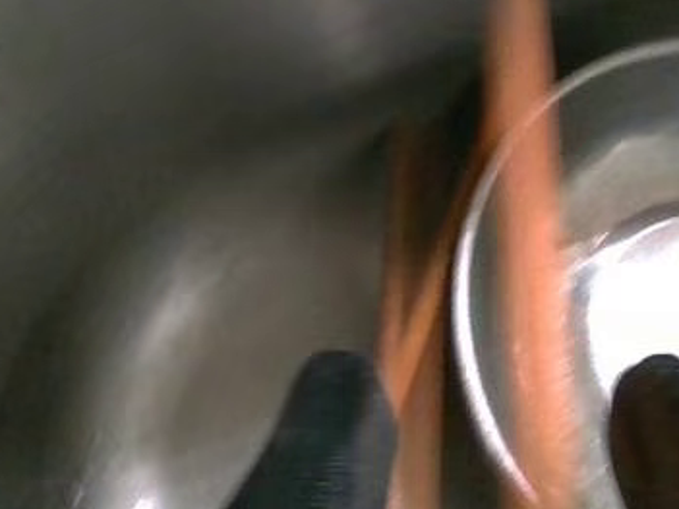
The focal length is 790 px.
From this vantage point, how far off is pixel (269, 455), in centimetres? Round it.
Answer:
I'd estimate 8 cm.
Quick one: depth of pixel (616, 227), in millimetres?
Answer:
About 236 mm.
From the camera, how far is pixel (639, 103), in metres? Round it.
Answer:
Maybe 0.23 m.
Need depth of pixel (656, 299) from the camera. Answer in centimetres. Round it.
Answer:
23 cm.
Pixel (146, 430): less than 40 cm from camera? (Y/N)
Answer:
Y
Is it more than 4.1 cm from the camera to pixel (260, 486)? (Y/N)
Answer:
Y
